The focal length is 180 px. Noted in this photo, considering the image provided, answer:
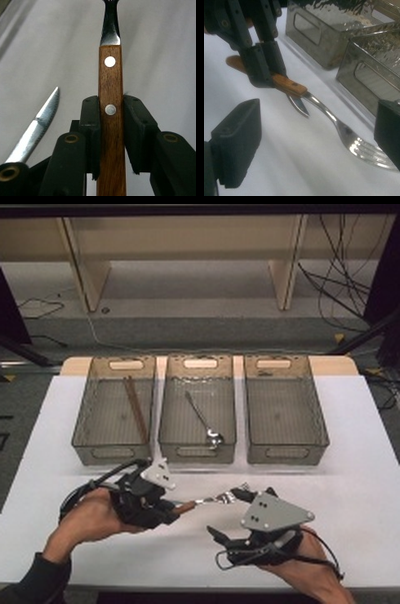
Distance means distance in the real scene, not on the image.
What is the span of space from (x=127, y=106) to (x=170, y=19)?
0.172 m

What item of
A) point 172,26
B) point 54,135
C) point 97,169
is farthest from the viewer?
point 172,26

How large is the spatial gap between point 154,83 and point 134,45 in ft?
0.155

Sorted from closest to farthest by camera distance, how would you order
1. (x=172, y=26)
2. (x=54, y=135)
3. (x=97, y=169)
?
(x=97, y=169) → (x=54, y=135) → (x=172, y=26)

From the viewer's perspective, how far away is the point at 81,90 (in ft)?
0.587

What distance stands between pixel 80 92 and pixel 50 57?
0.049 m

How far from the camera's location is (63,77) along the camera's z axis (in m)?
0.181

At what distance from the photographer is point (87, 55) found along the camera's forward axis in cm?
18.9

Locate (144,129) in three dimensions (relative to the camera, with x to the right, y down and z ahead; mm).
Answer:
(18, 12, 68)

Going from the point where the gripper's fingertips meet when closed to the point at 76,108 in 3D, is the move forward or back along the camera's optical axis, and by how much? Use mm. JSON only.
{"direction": "forward", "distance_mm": 61}

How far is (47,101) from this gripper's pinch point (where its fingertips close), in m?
0.083

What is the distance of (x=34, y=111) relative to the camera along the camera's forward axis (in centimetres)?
17.0

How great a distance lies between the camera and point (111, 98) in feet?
0.282

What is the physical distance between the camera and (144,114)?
7.6 centimetres

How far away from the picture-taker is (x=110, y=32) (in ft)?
0.296

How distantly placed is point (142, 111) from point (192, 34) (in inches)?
6.87

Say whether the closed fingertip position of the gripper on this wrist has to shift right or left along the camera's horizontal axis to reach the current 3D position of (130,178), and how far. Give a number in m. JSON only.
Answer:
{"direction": "right", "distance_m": 0.022}

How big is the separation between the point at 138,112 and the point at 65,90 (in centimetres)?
11.3

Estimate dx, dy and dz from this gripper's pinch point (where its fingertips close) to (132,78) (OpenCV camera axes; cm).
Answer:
(2.7, -2.9, 7.2)

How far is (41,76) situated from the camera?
0.589 feet

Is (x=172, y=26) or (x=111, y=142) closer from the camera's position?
(x=111, y=142)

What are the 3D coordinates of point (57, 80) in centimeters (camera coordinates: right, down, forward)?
(-4.1, -1.8, 18.0)

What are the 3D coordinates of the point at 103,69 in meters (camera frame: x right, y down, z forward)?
(0.003, -0.014, 0.087)

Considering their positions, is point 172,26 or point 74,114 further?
point 172,26

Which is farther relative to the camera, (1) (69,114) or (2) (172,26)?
(2) (172,26)

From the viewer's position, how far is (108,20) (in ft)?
0.306
